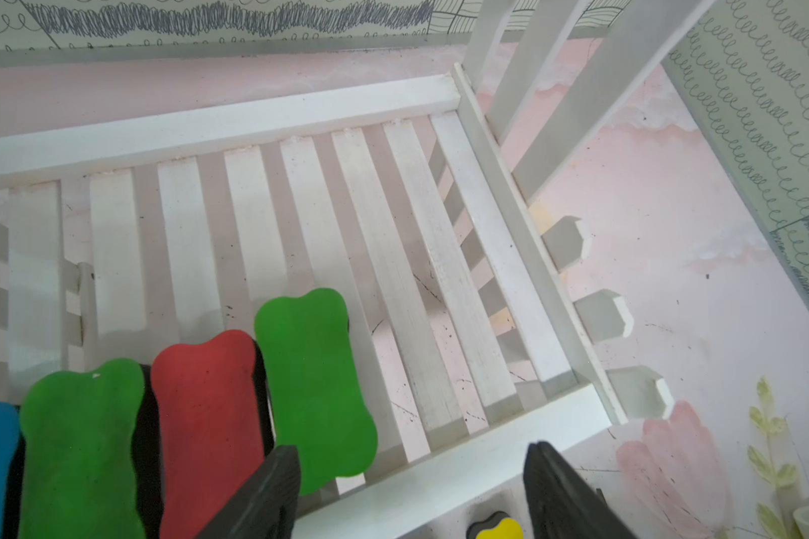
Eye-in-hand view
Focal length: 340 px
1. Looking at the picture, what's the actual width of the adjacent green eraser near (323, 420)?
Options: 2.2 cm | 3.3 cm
3.3 cm
